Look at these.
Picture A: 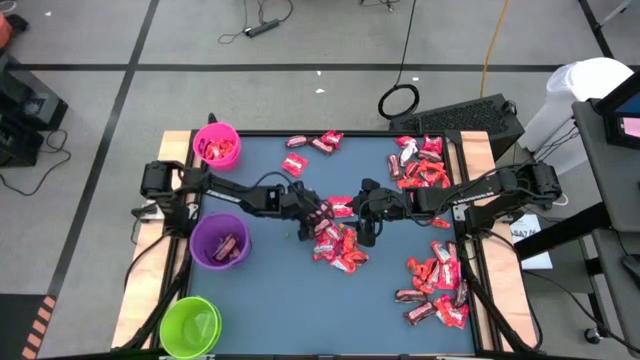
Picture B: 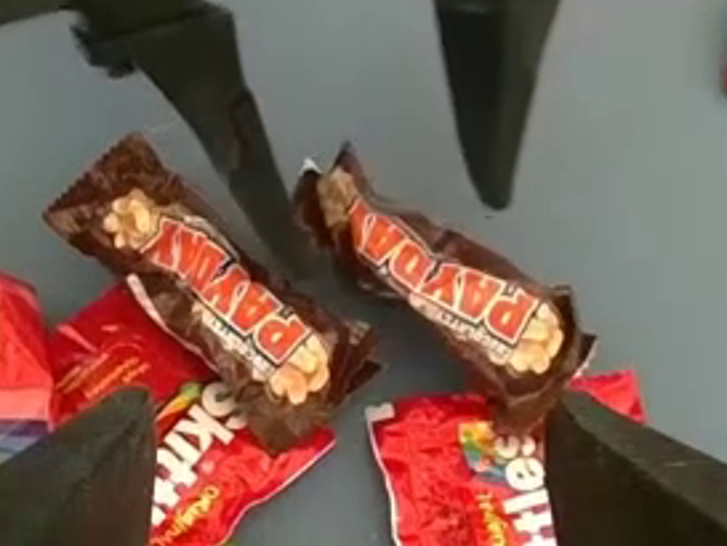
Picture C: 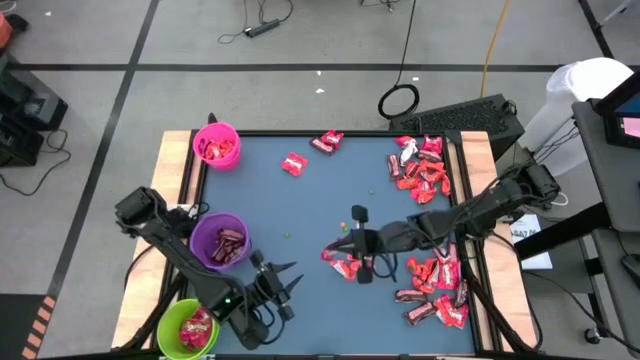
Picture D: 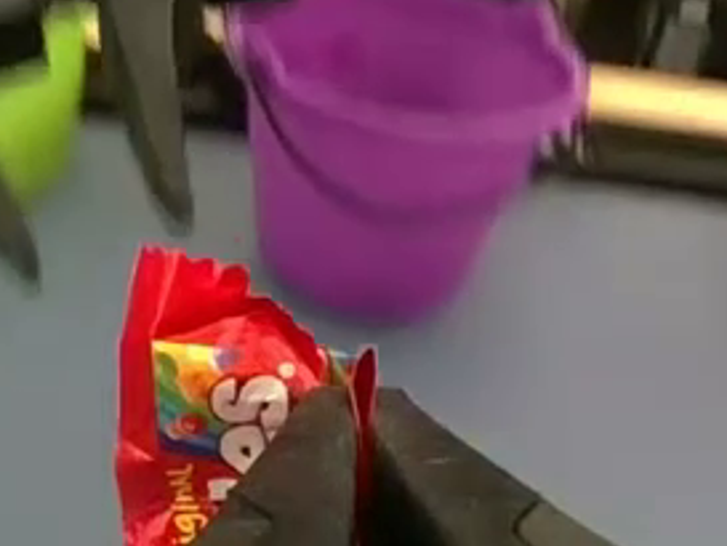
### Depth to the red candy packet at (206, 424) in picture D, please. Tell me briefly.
It's roughly 119 millimeters from the lens.

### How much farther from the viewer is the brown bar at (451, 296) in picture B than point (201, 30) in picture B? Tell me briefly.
Roughly 44 millimeters.

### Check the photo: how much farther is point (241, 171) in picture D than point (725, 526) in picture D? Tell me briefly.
The gap is 143 millimeters.

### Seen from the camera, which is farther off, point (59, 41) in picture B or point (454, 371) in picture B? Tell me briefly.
Probably point (59, 41) in picture B.

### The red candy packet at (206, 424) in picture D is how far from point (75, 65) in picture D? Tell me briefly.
Roughly 394 millimeters.

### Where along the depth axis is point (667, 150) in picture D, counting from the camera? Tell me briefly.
About 615 millimeters.

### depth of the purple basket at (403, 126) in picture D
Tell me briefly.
Depth: 338 millimeters.

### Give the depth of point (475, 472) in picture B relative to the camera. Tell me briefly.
Approximately 220 millimeters.

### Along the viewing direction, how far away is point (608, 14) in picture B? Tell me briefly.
Looks like 328 millimeters.

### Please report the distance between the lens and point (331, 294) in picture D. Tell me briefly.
Looks like 427 millimeters.

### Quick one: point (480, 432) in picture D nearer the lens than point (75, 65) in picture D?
yes

